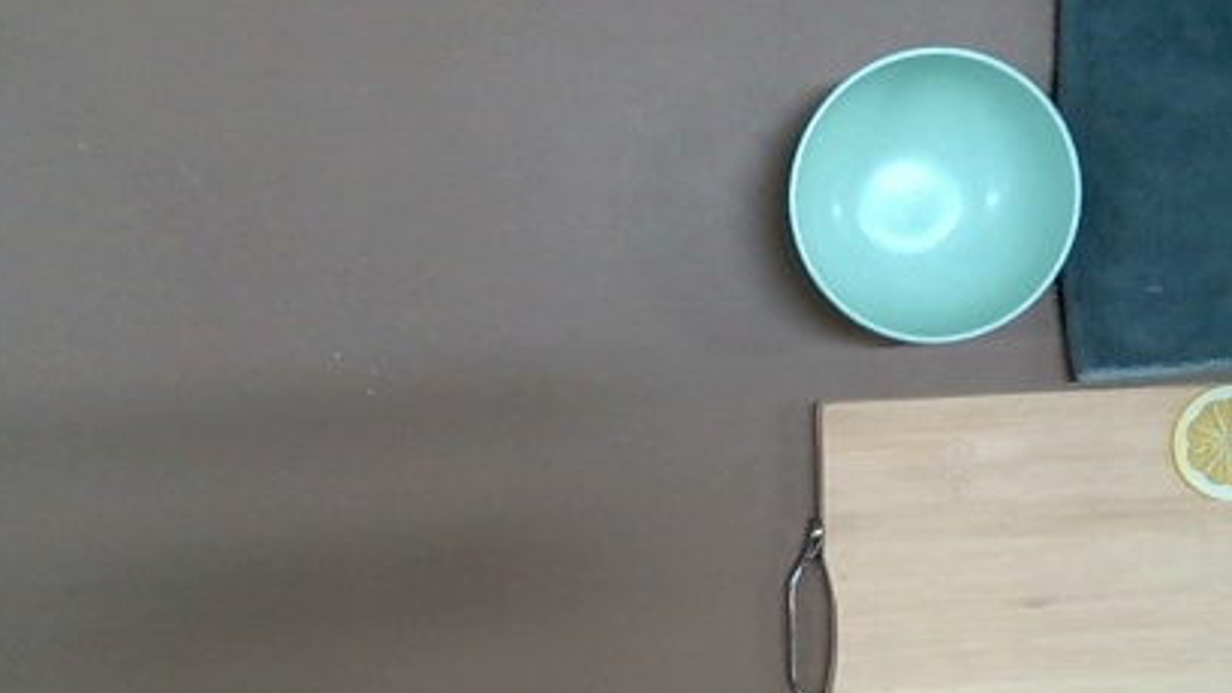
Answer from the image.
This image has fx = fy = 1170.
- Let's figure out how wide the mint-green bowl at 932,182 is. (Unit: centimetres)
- Approx. 13 centimetres.
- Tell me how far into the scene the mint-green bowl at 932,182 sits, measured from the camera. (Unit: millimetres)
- Approx. 568 millimetres.
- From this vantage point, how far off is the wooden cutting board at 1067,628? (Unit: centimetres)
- Approx. 59 centimetres.
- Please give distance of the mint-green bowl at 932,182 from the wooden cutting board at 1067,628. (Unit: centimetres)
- Approx. 24 centimetres.
